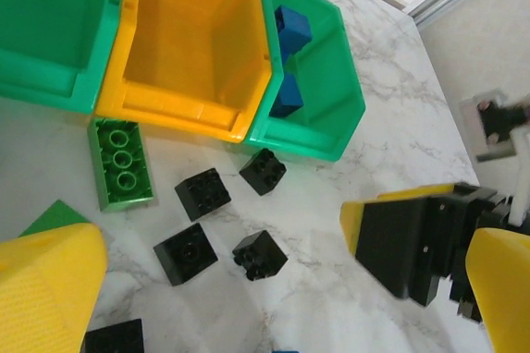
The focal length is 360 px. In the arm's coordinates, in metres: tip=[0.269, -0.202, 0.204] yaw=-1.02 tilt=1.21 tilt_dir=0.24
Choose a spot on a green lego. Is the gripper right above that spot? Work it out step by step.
Green lego: pixel (122, 179)
Where the gripper would land: (91, 312)
Offset right in the image ~ -0.006 m (measured in the arm's xy plane; from this camera angle, the point appears right of the landing spot)
Offset up in the image ~ 0.084 m
Image right, in the arm's axes = (cos(yaw), sin(yaw)) = (cos(-1.02), sin(-1.02)) = (0.523, -0.852)
Image up, in the arm's axes = (-sin(yaw), cos(yaw)) = (0.852, 0.523)
Move = offset right * image right + offset up * image up = -0.006 * (0.523, -0.852) + 0.084 * (0.852, 0.523) = (0.068, 0.049) m
Goal = tip + move = (0.269, -0.202) + (0.068, 0.049) = (0.337, -0.153) m
Distance to move = sqrt(0.068**2 + 0.049**2) = 0.084 m
Lined up (within 0.02 m)? 0.084 >= 0.02, so no
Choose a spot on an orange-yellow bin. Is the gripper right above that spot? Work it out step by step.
Orange-yellow bin: pixel (190, 68)
Where the gripper would land: (91, 312)
Offset right in the image ~ 0.027 m
Offset up in the image ~ 0.216 m
Image right, in the arm's axes = (cos(yaw), sin(yaw)) = (cos(-1.02), sin(-1.02)) = (0.523, -0.852)
Image up, in the arm's axes = (-sin(yaw), cos(yaw)) = (0.852, 0.523)
Move = offset right * image right + offset up * image up = 0.027 * (0.523, -0.852) + 0.216 * (0.852, 0.523) = (0.198, 0.090) m
Goal = tip + move = (0.269, -0.202) + (0.198, 0.090) = (0.467, -0.112) m
Distance to move = sqrt(0.198**2 + 0.090**2) = 0.217 m
Lined up (within 0.02 m)? 0.217 >= 0.02, so no
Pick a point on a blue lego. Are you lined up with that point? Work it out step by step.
Blue lego: pixel (289, 101)
Where the gripper would land: (91, 312)
Offset right in the image ~ 0.124 m
Offset up in the image ~ 0.203 m
Image right, in the arm's axes = (cos(yaw), sin(yaw)) = (cos(-1.02), sin(-1.02)) = (0.523, -0.852)
Image up, in the arm's axes = (-sin(yaw), cos(yaw)) = (0.852, 0.523)
Move = offset right * image right + offset up * image up = 0.124 * (0.523, -0.852) + 0.203 * (0.852, 0.523) = (0.238, 0.001) m
Goal = tip + move = (0.269, -0.202) + (0.238, 0.001) = (0.507, -0.201) m
Distance to move = sqrt(0.238**2 + 0.001**2) = 0.238 m
Lined up (within 0.02 m)? 0.238 >= 0.02, so no
